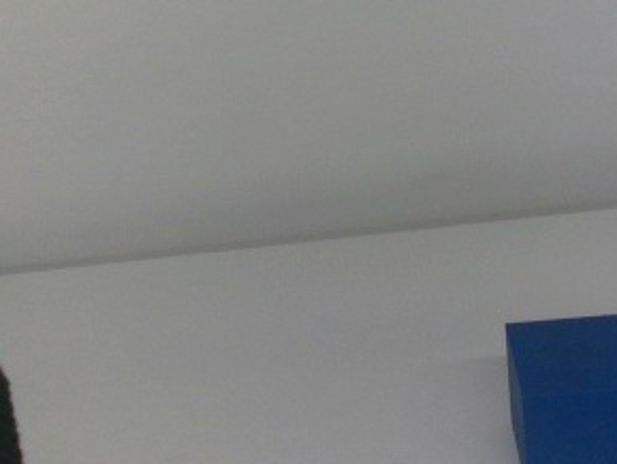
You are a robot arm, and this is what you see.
Checking: how far is the spot at pixel (114, 11) from my camera right now?
=> About 588 mm.
Compute the depth of the spot at pixel (460, 375) in camera coordinates.
=> About 456 mm.
Need depth of the blue cube at (583, 407) from the camera.
=> About 351 mm.
Given the spot at pixel (534, 266) and the spot at pixel (519, 394), return the one farther from the camera.
=> The spot at pixel (534, 266).
What is the distance between the spot at pixel (460, 375) and the blue cube at (583, 407), measured point to point?
=> About 109 mm.
